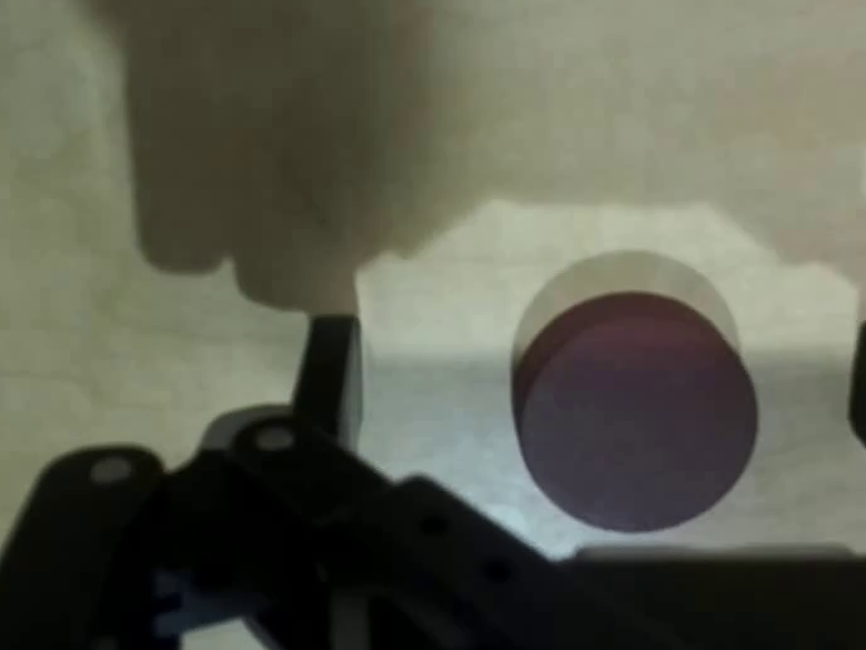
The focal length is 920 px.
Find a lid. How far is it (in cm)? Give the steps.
Position in the image: (638, 422)
Endpoints: (550, 330), (719, 500)
Span in pixels = √((719 − 550)² + (500 − 330)²) = 240 px
Real span ≈ 3.8 cm
Depth = focal length × real span ÷ span in pixels = 920 × 3.8 ÷ 240 = 14.6 cm
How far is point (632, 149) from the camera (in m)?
0.152
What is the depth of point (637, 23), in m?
0.147
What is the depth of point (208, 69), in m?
0.149
